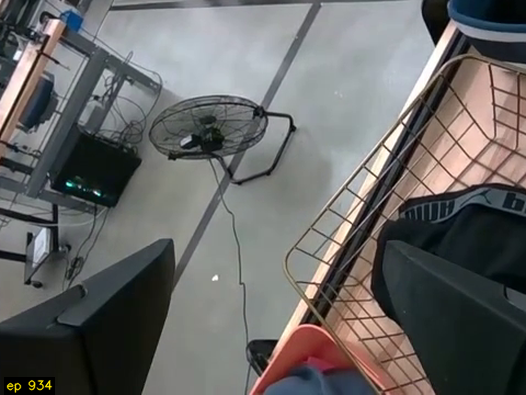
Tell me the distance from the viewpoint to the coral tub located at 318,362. Roughly 0.42 metres.
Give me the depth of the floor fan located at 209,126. Roughly 1.64 metres.
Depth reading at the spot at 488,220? Roughly 0.34 metres.
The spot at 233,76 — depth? Roughly 2.37 metres.
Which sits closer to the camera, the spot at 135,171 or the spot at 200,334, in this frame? The spot at 200,334.
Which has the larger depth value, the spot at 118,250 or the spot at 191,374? The spot at 118,250.
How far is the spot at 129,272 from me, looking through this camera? Roughly 0.08 metres.
